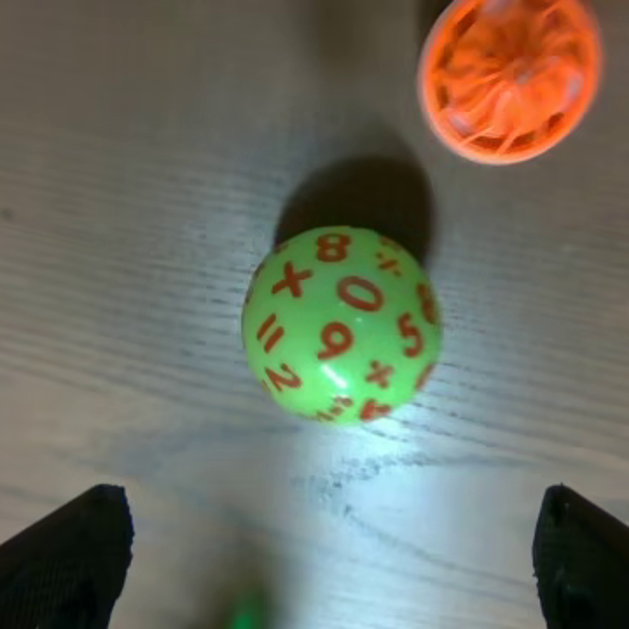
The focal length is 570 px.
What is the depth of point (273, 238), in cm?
21.6
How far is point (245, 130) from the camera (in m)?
0.20
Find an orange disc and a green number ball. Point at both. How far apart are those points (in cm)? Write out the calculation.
Orange disc: pixel (511, 63), depth: about 16.0 cm
Green number ball: pixel (343, 315), depth: about 16.0 cm
Offset in the image plane: about 8.6 cm
Depth offset = 16.0 - 16.0 = 0.0 cm
Straight-line distance = sqrt(offset in the image plane^2 + depth offset^2) = sqrt(8.6^2 + 0.0^2) = 8.6 cm
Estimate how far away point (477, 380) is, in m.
0.24
